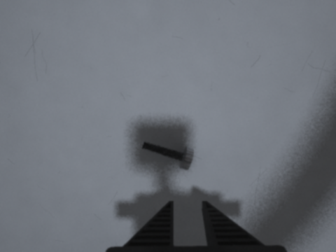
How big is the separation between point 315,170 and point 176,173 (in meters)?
0.130

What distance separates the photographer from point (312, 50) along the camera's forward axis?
0.169m

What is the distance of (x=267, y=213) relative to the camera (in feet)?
0.678

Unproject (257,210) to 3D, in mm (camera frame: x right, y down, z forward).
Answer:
(88, 82, 206)

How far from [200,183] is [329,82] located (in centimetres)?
14.2

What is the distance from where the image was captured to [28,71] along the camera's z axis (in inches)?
6.97

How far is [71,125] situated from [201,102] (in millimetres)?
113

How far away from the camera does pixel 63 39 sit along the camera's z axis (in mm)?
171

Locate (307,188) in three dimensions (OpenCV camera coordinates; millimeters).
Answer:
(132, 60, 200)

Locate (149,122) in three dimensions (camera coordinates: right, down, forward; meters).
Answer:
(-0.016, -0.003, 0.186)

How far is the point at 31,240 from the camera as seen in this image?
0.712 ft

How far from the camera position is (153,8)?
16.4 centimetres

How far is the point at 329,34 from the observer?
0.544 ft

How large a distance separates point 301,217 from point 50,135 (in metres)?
0.248

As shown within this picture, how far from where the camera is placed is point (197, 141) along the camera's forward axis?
0.190m

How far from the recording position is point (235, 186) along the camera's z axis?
0.656 feet

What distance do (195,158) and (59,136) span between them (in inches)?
4.77
